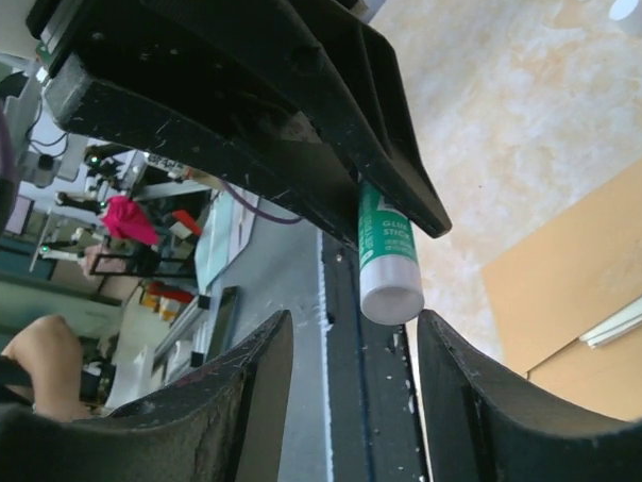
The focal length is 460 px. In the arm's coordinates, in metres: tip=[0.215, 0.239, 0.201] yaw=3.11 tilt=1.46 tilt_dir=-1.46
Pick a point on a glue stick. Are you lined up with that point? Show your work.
Glue stick: pixel (388, 256)
Going straight down, the gripper lands at: (624, 399)
Offset right in the image: about 0.019 m (measured parallel to the ground, though from here the point appears left of the landing spot)
Offset up in the image: about 0.014 m
Image right, in the arm's axes = (cos(yaw), sin(yaw)) = (cos(3.11), sin(3.11)) = (-1.000, 0.032)
Image up, in the arm's axes = (-sin(yaw), cos(yaw)) = (-0.032, -1.000)
Move = offset right * image right + offset up * image up = 0.019 * (-1.000, 0.032) + 0.014 * (-0.032, -1.000) = (-0.019, -0.013) m
Target = tip + move = (0.215, 0.239) + (-0.019, -0.013) = (0.196, 0.226) m
Length of the move = sqrt((-0.019)^2 + (-0.013)^2) = 0.023 m
Lined up (within 0.02 m)? 0.023 >= 0.02, so no
